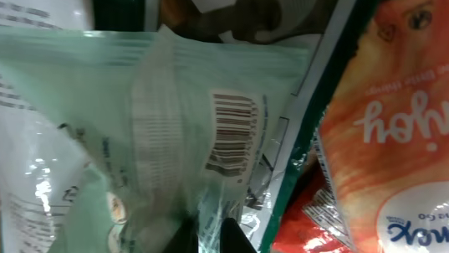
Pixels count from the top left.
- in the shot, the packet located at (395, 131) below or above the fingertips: above
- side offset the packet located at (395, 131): 2.1 inches right
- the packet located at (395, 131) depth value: 2.9 inches
